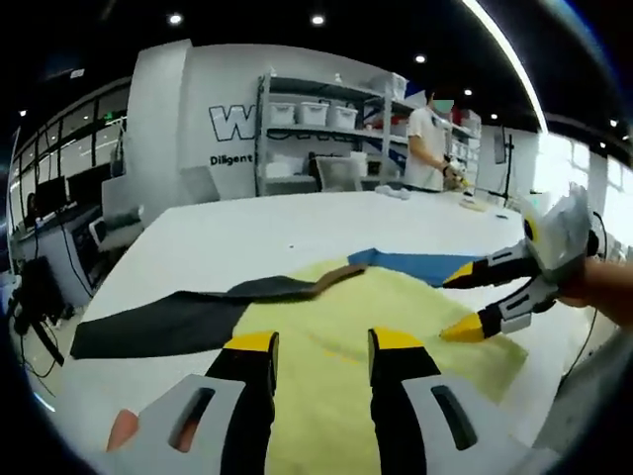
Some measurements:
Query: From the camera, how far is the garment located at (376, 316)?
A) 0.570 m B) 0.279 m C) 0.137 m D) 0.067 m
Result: B
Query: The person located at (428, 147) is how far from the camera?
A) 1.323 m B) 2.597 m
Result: A
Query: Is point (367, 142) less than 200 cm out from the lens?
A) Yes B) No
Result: B
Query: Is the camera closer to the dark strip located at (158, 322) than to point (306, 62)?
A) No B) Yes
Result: B
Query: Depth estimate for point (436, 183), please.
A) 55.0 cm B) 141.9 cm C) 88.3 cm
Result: B
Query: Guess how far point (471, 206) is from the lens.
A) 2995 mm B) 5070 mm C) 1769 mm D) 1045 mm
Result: D
